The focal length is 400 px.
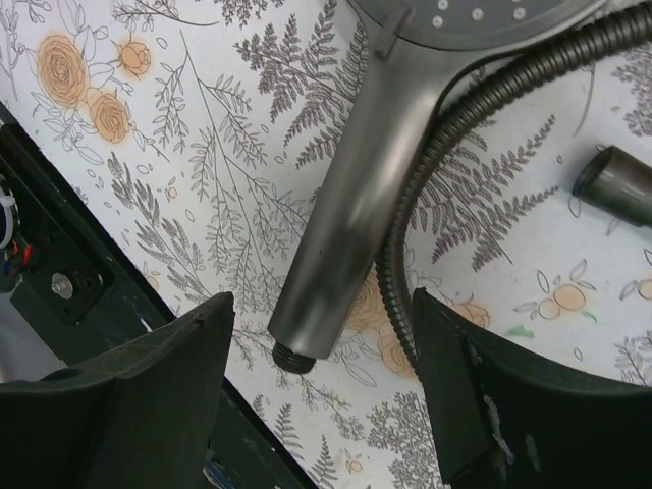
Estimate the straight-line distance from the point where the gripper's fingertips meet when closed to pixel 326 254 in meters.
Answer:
0.02

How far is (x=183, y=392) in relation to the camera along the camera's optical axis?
0.10 m

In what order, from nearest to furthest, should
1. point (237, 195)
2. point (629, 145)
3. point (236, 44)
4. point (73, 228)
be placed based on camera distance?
point (629, 145), point (236, 44), point (237, 195), point (73, 228)

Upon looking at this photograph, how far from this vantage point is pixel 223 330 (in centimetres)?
13.1

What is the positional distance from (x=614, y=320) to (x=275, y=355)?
0.15 meters

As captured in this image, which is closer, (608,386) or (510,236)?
(608,386)

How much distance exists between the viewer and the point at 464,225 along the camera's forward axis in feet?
0.59

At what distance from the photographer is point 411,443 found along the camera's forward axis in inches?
9.00

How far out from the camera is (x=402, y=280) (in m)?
0.19

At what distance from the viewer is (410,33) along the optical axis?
0.463 ft

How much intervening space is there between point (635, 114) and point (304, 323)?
0.15m

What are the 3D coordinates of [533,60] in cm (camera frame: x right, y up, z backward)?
(7.5, 6.9, -14.4)

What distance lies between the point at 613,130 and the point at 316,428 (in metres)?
0.22

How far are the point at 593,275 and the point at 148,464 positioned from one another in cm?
17.7

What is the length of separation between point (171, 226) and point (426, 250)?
15.0 cm

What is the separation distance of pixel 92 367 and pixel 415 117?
0.421ft

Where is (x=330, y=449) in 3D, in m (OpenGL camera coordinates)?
(0.003, -0.127, -0.252)

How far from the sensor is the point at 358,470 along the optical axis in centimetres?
24.9

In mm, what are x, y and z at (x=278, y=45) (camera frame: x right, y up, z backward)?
(-22, 95, -185)

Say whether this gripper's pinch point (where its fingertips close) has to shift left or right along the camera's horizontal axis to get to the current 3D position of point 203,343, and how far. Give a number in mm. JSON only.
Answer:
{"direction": "left", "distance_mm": 33}

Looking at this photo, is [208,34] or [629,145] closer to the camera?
[629,145]

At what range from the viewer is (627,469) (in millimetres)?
47

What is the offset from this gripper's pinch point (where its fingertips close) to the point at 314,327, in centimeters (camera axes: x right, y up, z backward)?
(-0.4, -1.3, -1.6)

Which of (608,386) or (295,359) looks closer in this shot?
(608,386)

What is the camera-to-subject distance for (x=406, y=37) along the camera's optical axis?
0.465ft

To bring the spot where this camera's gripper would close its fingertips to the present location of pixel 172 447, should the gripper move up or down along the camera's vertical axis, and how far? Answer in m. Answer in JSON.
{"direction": "down", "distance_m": 0.026}

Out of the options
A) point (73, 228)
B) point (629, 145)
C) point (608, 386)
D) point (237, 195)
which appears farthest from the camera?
point (73, 228)
